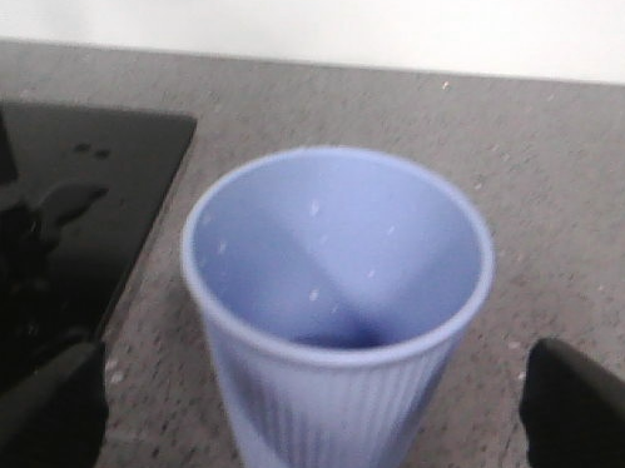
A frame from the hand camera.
the point at x=604, y=293 camera distance (cm)	30
measured distance the point at x=257, y=234 to the point at x=590, y=73 (cm)	39
distance the point at x=568, y=162 to the point at x=331, y=340 (cm)	24
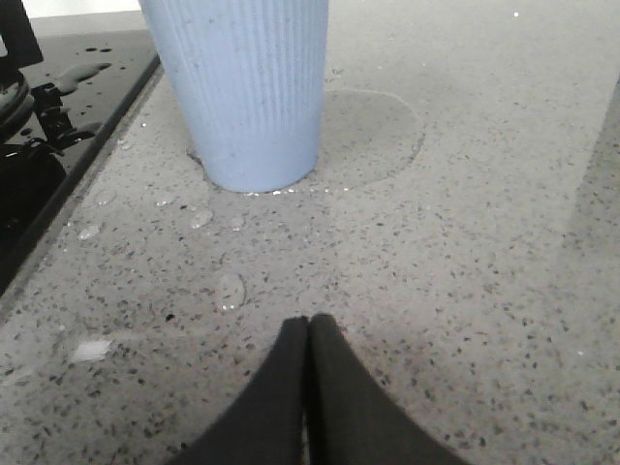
the point at x=241, y=85 camera distance (cm)	18
measured distance the point at x=548, y=449 to the point at x=510, y=328 (cm)	4
distance the point at x=84, y=208 to the point at x=106, y=156 (cm)	5
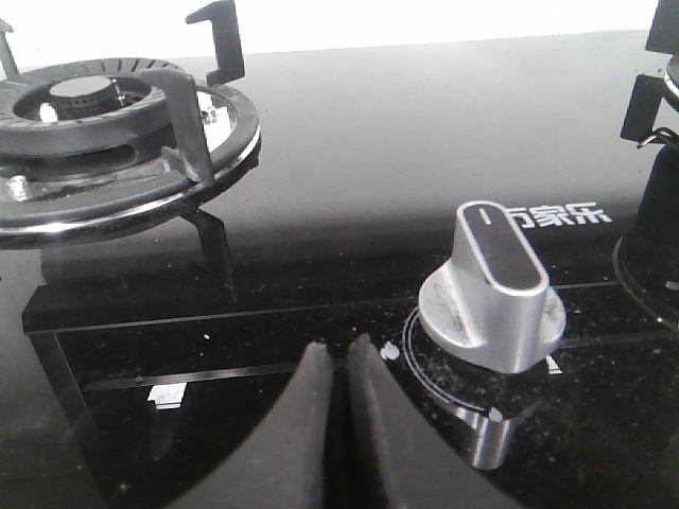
the point at x=541, y=316 camera distance (cm)	14
measured distance the point at x=541, y=316 to the point at x=598, y=389 (cm)	4
distance the point at x=19, y=218 to the point at x=676, y=468 (cm)	27
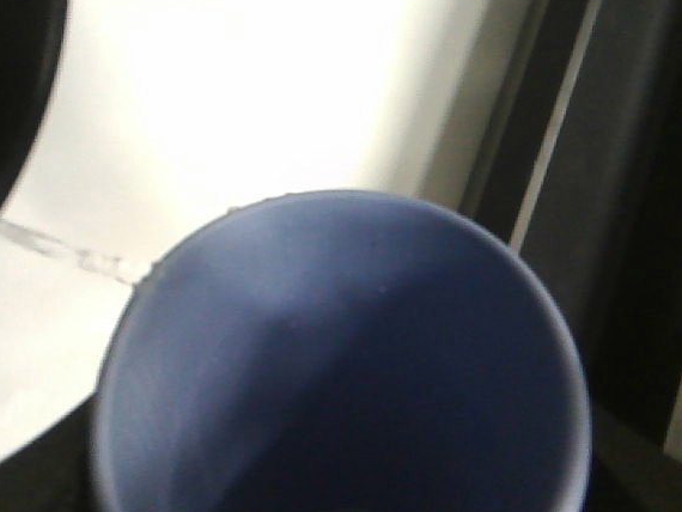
the point at x=422, y=446 camera distance (cm)	12
measured distance the point at x=657, y=366 to the point at x=236, y=264 (cm)	27
distance the point at x=601, y=16 to the point at x=633, y=413 (cm)	22
